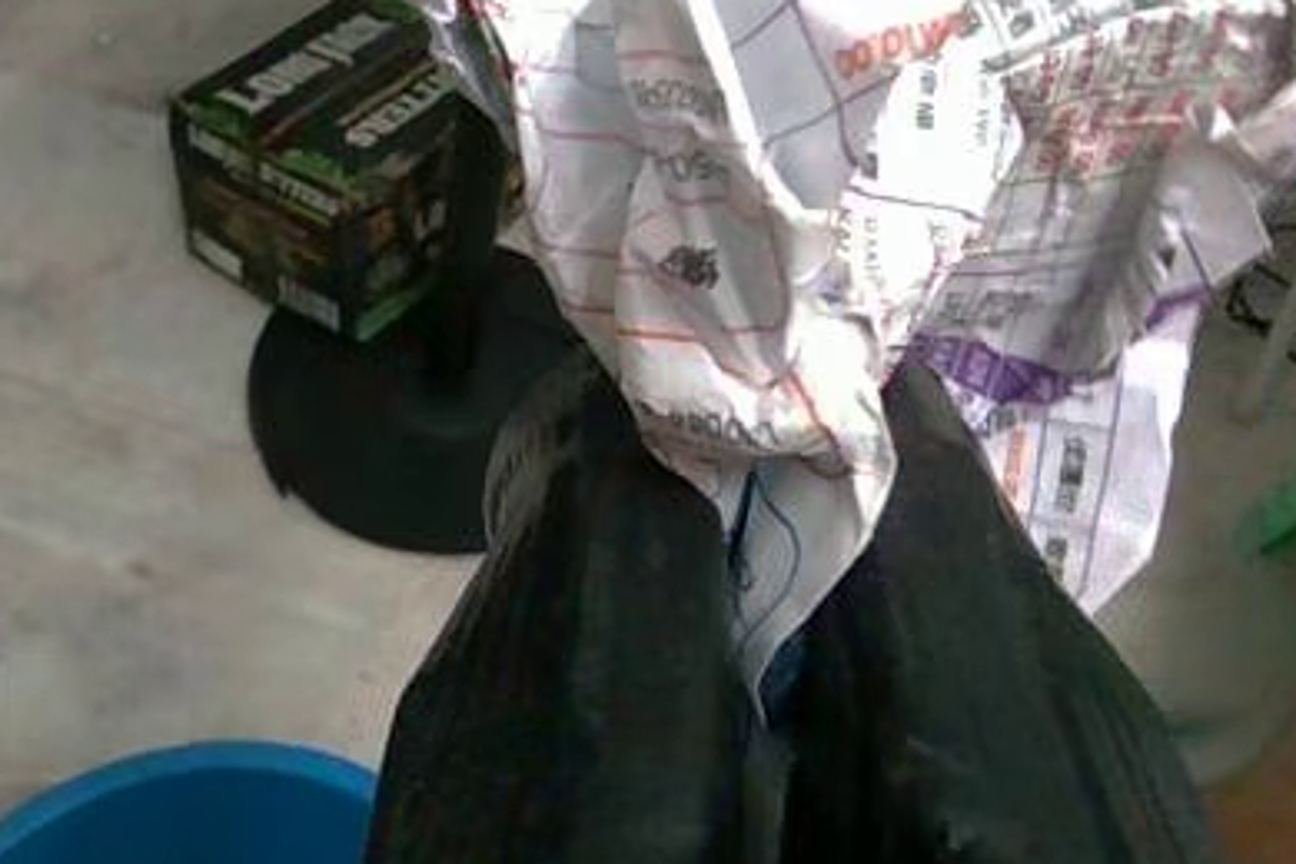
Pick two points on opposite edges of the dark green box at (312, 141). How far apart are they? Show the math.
True span ≈ 22.2 cm
Edges: (257, 50), (411, 306)
Span in pixels = √((411 − 257)² + (306 − 50)²) = 299 px
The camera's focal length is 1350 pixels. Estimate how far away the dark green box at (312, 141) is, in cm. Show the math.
Depth = focal length × true span / span in pixels = 1350 × 22.2 / 299 = 100.2 cm
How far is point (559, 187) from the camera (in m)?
0.068
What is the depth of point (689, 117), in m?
0.063
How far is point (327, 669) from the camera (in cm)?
85.8
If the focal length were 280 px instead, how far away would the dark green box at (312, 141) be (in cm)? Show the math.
Depth = focal length × true span / span in pixels = 280 × 22.2 / 299 = 20.8 cm
